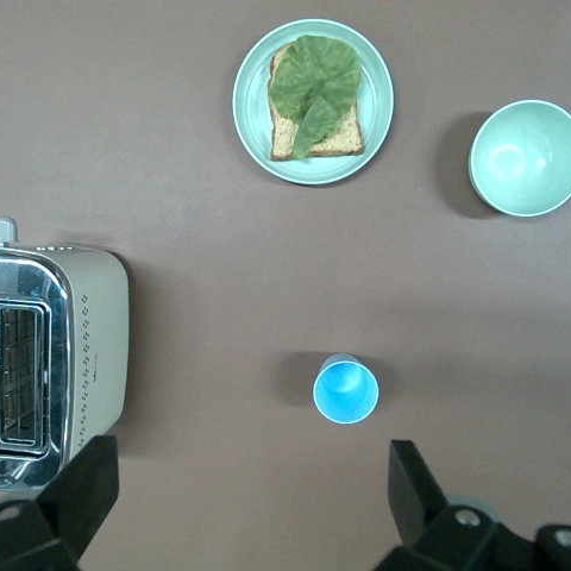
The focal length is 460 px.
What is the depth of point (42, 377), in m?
0.460
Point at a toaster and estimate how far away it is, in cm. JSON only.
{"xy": [24, 363], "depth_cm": 49.5}
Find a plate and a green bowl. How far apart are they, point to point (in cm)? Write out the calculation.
Plate: at (256, 120), depth ≈ 58.8 cm
Green bowl: at (527, 157), depth ≈ 57.9 cm
Offset across the image ≈ 34.7 cm
Depth offset = 58.8 - 57.9 = 0.9 cm
Distance = √(offset across the image² + depth offset²) = √(34.7² + 0.9²) = 34.7 cm
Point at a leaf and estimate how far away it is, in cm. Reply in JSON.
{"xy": [314, 89], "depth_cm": 56.4}
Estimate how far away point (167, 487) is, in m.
0.658
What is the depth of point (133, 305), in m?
0.630
